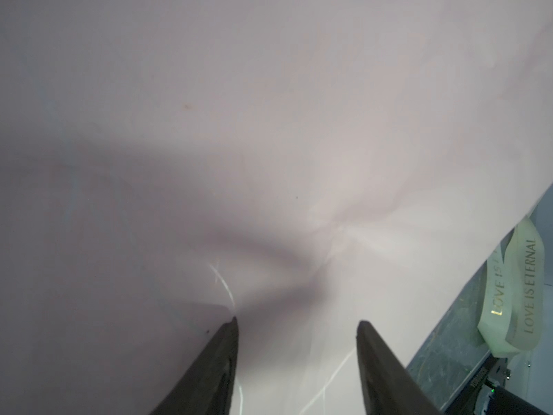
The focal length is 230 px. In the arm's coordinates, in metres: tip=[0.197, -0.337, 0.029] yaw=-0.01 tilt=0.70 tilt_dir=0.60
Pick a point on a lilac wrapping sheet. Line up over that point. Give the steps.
Lilac wrapping sheet: pixel (283, 165)
Spot straight below the gripper: (268, 319)
Gap right in the image ≈ 0.004 m
Gap up in the image ≈ 0.066 m
Image right, in the arm's axes = (cos(yaw), sin(yaw)) = (cos(-0.01), sin(-0.01)) = (1.000, -0.010)
Image up, in the arm's axes = (-sin(yaw), cos(yaw)) = (0.010, 1.000)
Move = gap right × image right + gap up × image up = 0.004 × (1.000, -0.010) + 0.066 × (0.010, 1.000) = (0.005, 0.066) m
Goal = tip + move = (0.197, -0.337) + (0.005, 0.066) = (0.202, -0.271) m
Length of the move = √(0.005² + 0.066²) = 0.066 m
Lined up already (within 0.02 m)? 0.066 ≥ 0.02, so no
